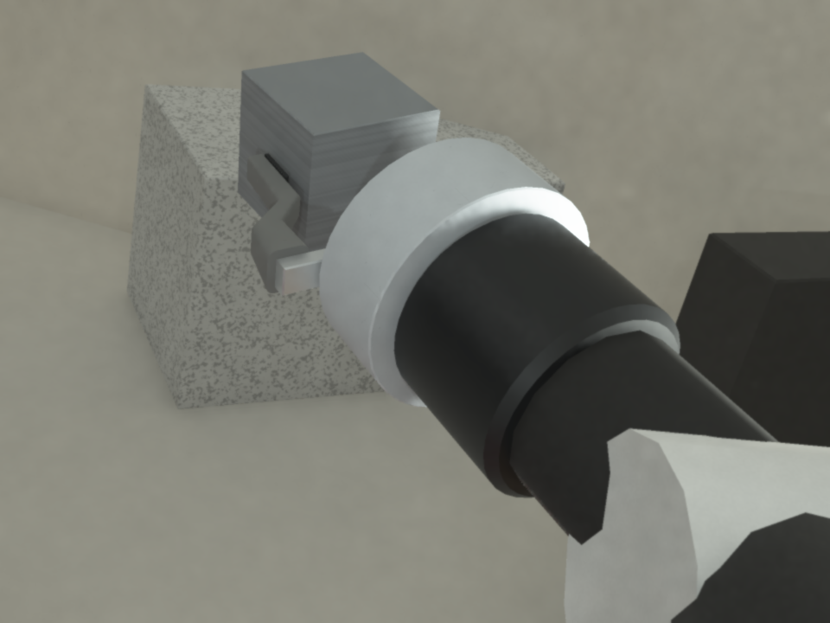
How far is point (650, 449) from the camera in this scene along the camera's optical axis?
0.790 feet

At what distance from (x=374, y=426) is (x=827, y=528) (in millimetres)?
2270

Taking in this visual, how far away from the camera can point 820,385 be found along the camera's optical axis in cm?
192.3

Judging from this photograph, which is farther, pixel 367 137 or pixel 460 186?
pixel 367 137

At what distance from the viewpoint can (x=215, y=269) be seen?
2.226 metres

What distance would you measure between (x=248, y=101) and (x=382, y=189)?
0.094 m

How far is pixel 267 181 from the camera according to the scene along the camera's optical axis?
0.369 m

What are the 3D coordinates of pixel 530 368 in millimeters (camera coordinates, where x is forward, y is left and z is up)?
(277, -30, -15)

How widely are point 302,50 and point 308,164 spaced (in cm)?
243.5

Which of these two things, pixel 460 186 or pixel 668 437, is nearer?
pixel 668 437

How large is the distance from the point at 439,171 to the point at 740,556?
5.88 inches

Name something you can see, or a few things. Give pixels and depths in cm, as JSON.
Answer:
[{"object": "block", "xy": [328, 132], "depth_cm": 35.9}]

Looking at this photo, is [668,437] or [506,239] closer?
[668,437]

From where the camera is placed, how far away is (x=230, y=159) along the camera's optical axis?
2.211m

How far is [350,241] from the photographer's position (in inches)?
12.69

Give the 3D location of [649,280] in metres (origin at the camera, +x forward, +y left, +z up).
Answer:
(2.797, -0.606, 0.079)

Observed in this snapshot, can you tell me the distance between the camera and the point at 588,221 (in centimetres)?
276.0

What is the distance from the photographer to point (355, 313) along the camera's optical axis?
1.053 ft
